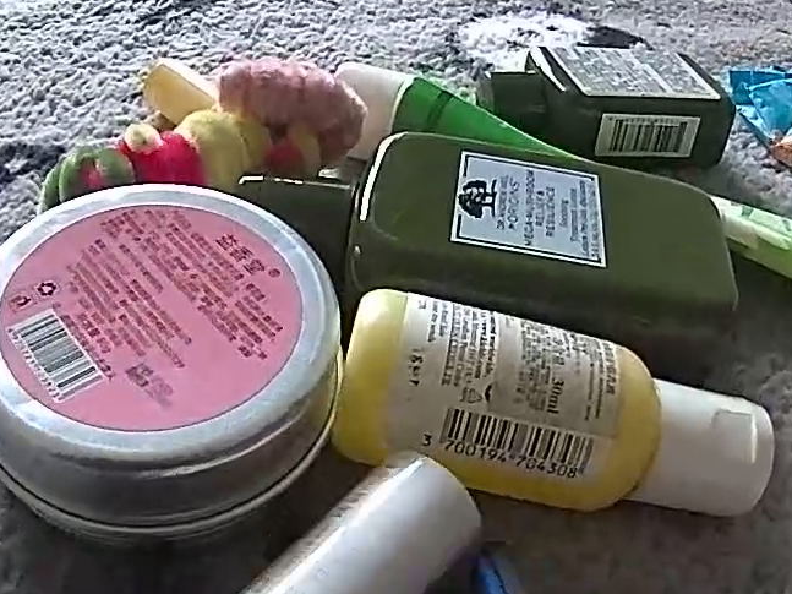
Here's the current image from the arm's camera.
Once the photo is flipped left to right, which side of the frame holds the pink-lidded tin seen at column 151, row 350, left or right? right
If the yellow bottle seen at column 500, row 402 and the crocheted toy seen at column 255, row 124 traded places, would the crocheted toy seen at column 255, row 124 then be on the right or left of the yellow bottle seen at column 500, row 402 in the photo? right
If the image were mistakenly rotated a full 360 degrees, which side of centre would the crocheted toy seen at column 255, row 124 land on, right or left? left
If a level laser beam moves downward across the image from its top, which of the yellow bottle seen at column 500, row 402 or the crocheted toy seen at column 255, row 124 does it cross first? the crocheted toy
